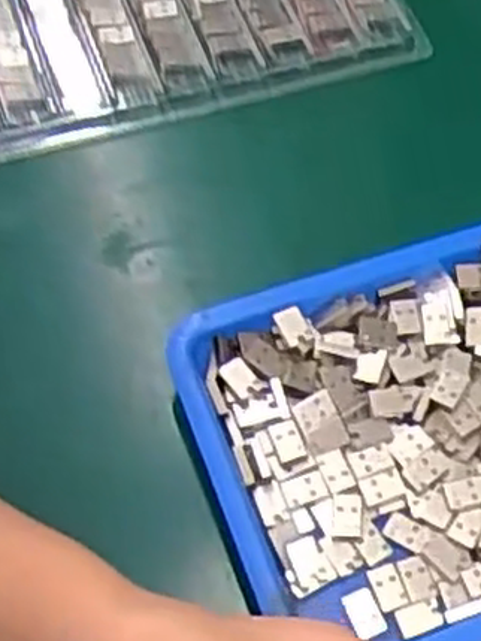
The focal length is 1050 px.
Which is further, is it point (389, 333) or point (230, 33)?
point (230, 33)

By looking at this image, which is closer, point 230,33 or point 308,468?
point 308,468

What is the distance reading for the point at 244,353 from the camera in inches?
17.98

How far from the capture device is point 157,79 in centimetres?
56.4

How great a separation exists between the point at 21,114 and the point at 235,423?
218 mm

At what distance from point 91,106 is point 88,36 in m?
0.049

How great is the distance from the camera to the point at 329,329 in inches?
18.27

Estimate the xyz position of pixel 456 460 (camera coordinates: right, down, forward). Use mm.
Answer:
(91, 60, 438)

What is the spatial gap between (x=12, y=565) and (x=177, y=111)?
0.924 ft

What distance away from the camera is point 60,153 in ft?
1.777

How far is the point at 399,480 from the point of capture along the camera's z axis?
43.5 cm

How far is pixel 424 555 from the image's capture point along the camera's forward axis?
0.420 metres

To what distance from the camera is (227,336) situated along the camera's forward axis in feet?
1.522

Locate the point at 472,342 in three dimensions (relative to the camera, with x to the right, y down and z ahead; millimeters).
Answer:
(104, 10, 463)

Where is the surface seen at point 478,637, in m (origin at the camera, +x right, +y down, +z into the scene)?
(0.090, 0.120, 0.390)

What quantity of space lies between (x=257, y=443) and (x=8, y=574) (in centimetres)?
12.3

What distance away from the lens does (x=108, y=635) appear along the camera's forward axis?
32.9cm

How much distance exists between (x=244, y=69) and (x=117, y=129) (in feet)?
0.266

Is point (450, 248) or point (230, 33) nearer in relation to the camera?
point (450, 248)

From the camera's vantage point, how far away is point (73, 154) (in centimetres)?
54.3

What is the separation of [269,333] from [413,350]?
0.211ft
